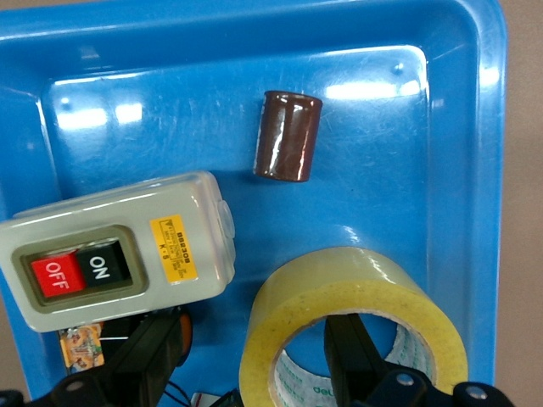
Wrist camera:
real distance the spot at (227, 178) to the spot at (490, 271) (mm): 149
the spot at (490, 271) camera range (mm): 168
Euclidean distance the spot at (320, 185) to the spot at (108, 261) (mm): 116
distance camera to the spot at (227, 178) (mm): 190
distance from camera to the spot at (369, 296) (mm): 154
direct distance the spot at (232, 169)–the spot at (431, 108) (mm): 114
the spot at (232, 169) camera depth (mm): 189
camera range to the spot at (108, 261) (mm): 143
